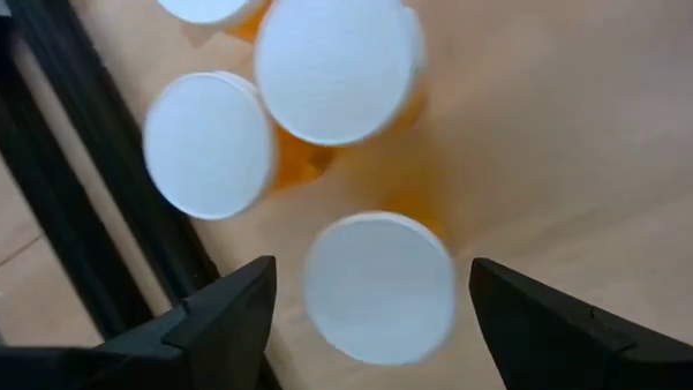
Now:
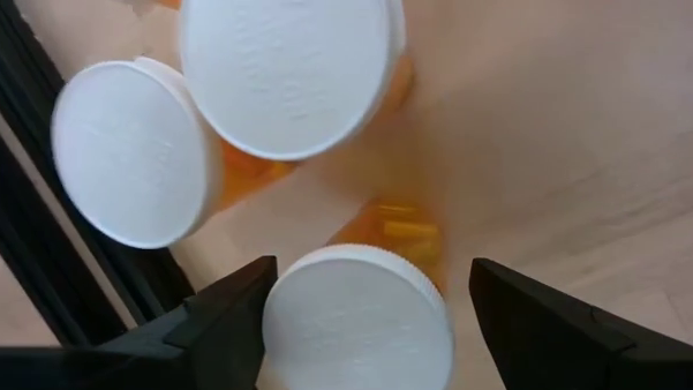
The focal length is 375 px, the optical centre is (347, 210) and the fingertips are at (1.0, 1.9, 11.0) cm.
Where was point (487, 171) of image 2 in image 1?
[487, 175]
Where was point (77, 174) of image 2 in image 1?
[163, 159]
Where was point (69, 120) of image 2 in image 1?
[162, 117]
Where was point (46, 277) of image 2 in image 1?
[93, 267]
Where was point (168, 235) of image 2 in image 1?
[230, 210]
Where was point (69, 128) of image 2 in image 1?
[160, 122]
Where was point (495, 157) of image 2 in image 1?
[494, 163]
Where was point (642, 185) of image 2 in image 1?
[622, 183]
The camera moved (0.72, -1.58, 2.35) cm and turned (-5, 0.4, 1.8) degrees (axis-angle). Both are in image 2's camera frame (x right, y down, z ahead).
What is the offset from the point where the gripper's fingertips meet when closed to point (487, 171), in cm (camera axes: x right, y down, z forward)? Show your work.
Same point in image 1: (487, 175)
Lens distortion: small
Corrected for the turn = (487, 175) rotated by (5, -0.4, -1.8) degrees = (484, 137)
Disparity in y = 137 − 171 = -34 px
Pixels from centre = 137 − 210 = -73 px
Depth = (focal length × move down − pixels from centre × move ahead) / disparity = (375 × (-1.58) − (-73) × 2.35) / (-34) = (-592.5 − (-171.55)) / (-34) = -420.95 / (-34) = 12.4 cm
Right of the camera = (x − centre x) × depth / focal length = (487 − 347) × 12.4 / 375 = 4.6 cm
Down from the camera = (y − centre y) × depth / focal length = (171 − 210) × 12.4 / 375 = -1.3 cm
Offset = (right, down, depth) − fingertips = (4.6, -1.3, 12.4) − (1.0, 1.9, 11.0) = (3.6, -3.2, 1.4) cm
Between the fingers? no
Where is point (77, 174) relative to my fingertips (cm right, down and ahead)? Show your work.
Same point in image 1: (163, 159)
Lens distortion: small
Corrected for the turn = (163, 159) rotated by (5, -0.4, -1.8) degrees = (155, 131)
Disparity in x = 155 − 77 = 78 px
Pixels from centre = 155 − 347 = -192 px
Depth = (focal length × move right − pixels from centre × move ahead) / disparity = (375 × 0.72 − (-192) × 2.35) / 78 = (270 − (-451.2)) / 78 = 721.2 / 78 = 9.2 cm
Right of the camera = (x − centre x) × depth / focal length = (77 − 347) × 9.2 / 375 = -6.6 cm
Down from the camera = (y − centre y) × depth / focal length = (174 − 210) × 9.2 / 375 = -0.9 cm
Offset = (right, down, depth) − fingertips = (-6.6, -0.9, 9.2) − (1.0, 1.9, 11.0) = (-7.6, -2.8, -1.8) cm
Between the fingers? no
